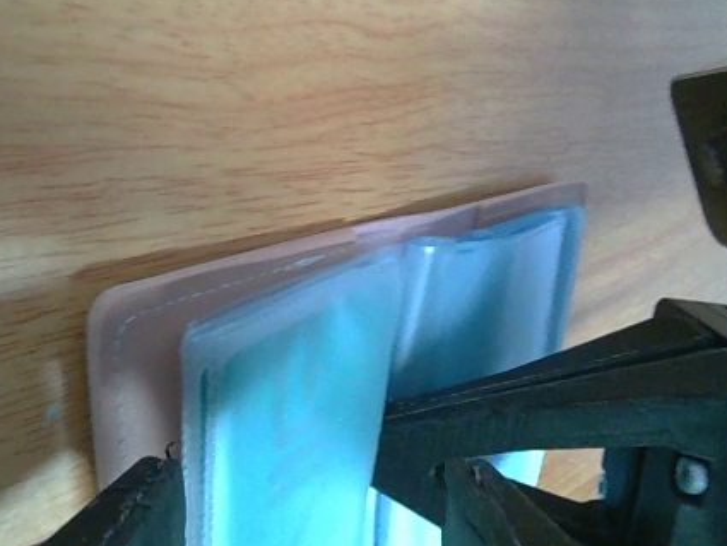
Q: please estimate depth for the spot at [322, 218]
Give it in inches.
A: 5.1
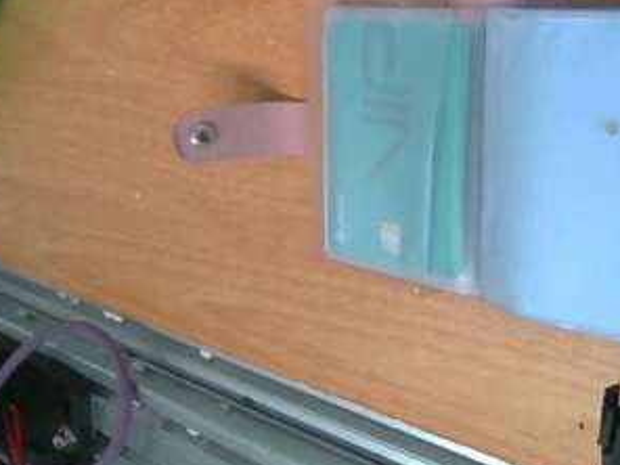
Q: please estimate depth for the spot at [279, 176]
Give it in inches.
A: 13.2
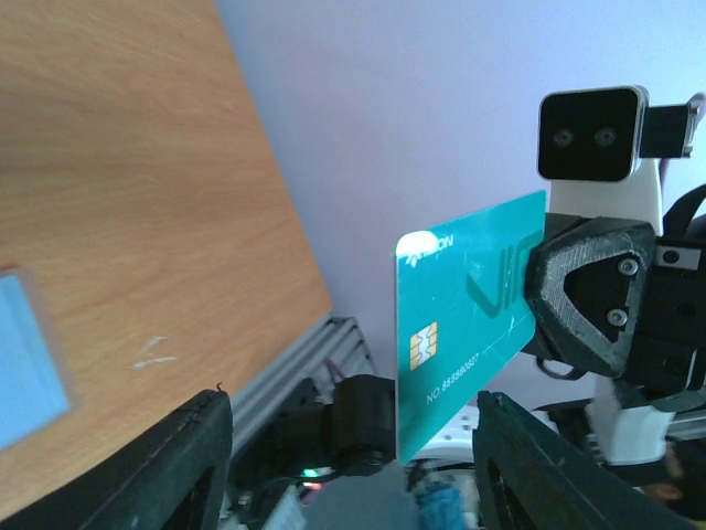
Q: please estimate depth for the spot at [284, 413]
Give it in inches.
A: 18.8
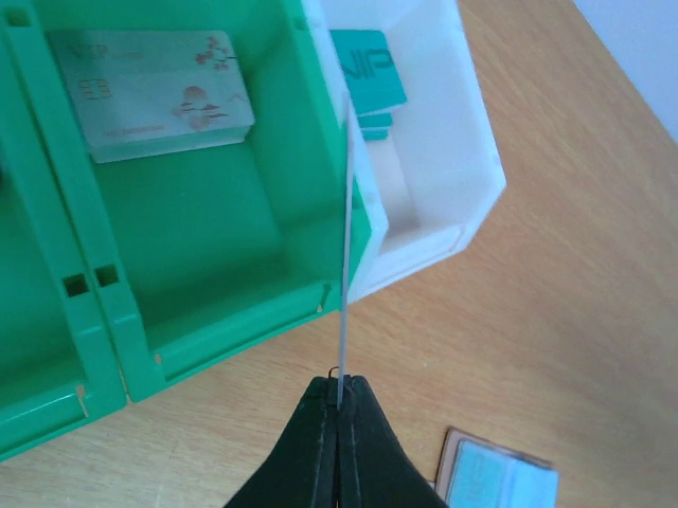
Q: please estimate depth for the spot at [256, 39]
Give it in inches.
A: 8.5
